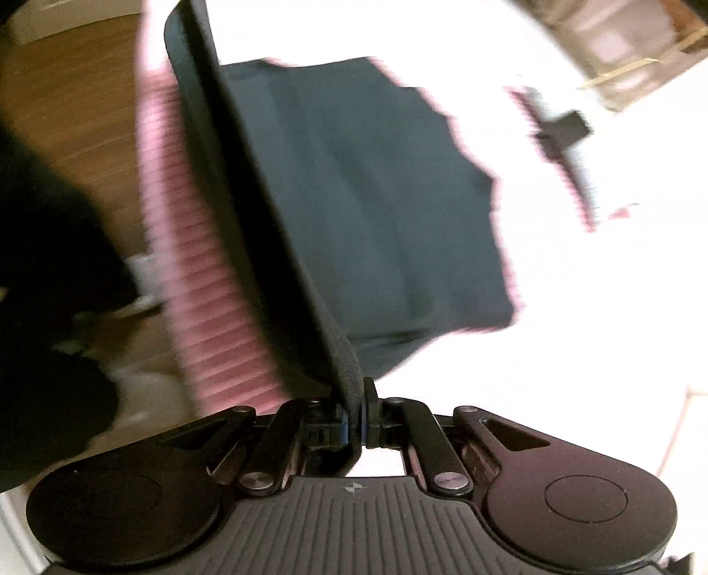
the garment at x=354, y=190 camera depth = 15.3 inches
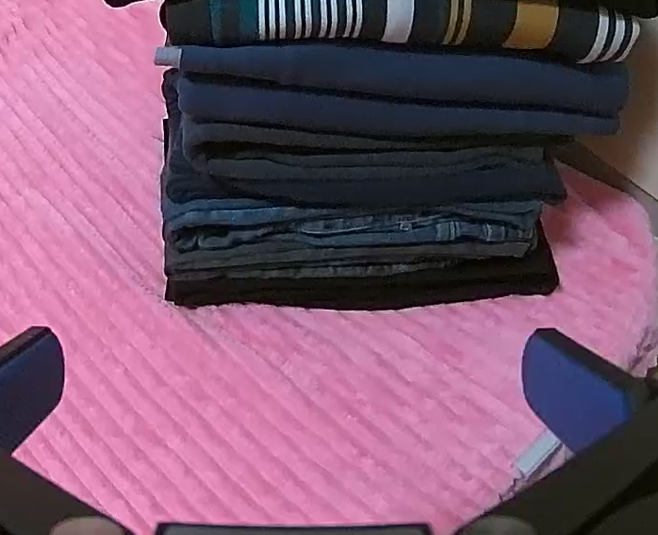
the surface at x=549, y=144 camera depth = 20.3 inches
